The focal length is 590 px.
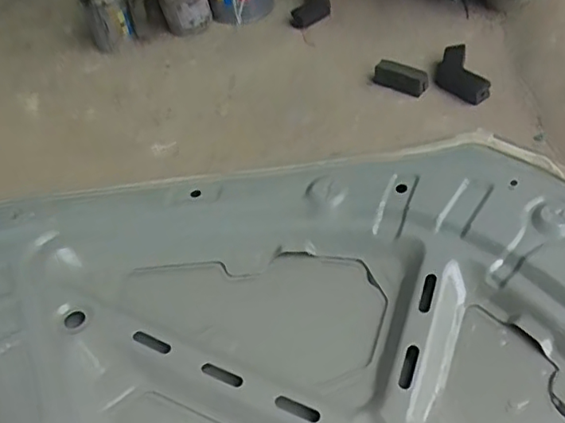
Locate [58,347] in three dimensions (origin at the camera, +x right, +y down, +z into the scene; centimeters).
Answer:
(-20.2, 12.2, 53.0)

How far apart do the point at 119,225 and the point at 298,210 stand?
0.612ft

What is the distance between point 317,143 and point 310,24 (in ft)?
1.595

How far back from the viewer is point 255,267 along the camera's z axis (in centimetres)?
60.4

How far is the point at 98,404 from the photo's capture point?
1.654ft

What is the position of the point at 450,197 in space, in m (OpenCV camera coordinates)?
(0.164, -0.014, 0.577)

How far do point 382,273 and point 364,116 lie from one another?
2.011 feet

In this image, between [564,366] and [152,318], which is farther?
[152,318]

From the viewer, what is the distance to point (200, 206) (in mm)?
632

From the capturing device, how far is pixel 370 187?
0.604m

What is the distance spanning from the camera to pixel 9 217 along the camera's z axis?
2.002 feet

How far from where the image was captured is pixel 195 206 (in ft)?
2.067

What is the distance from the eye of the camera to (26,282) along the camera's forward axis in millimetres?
561

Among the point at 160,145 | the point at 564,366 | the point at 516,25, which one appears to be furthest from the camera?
the point at 516,25

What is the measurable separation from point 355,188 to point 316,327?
0.506 feet

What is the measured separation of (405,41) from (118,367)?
1.000 meters

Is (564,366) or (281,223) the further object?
(281,223)

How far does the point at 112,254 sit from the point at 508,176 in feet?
1.324

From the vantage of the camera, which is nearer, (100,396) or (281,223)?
(100,396)

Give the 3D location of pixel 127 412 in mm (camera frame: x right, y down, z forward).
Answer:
(-133, 172, 503)

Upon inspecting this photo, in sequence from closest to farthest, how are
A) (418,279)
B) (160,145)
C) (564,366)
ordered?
(564,366) < (418,279) < (160,145)

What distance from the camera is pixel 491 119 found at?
3.486 ft

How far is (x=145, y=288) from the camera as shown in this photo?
587mm
